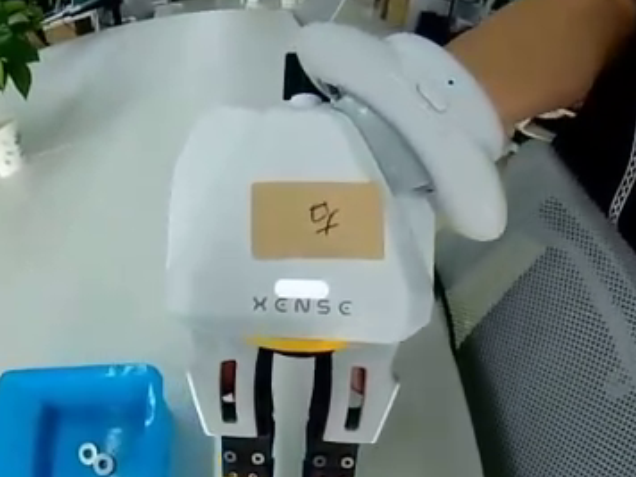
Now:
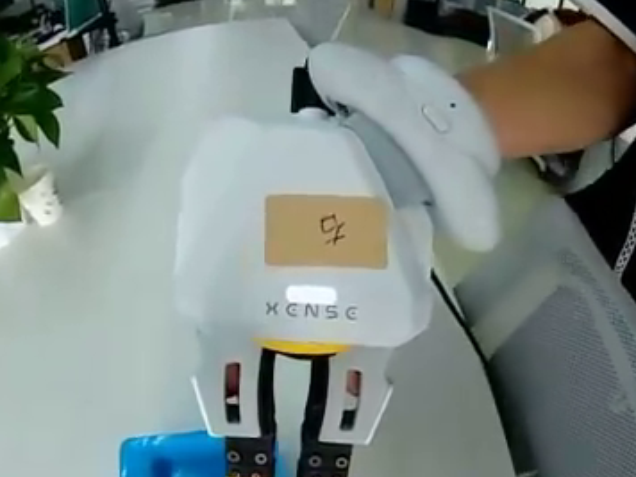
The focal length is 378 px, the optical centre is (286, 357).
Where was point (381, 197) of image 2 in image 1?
moved
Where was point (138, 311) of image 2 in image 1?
[64, 255]
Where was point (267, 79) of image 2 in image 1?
[255, 57]
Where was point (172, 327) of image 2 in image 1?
[92, 271]
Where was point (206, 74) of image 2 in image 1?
[197, 51]
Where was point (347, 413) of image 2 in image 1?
moved
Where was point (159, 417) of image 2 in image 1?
[57, 363]
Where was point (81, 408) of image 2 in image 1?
out of view
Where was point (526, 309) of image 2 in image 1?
[506, 280]
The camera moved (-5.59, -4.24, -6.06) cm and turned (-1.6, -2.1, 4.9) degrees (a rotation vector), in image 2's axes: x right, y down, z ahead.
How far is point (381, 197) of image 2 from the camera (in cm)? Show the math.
Same point in image 1: it moved, so can't triangulate
Depth ≈ 7.2 cm
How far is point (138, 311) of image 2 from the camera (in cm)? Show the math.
Same point in image 1: (64, 255)
Lens distortion: too large to triangulate
Depth ≈ 38.4 cm
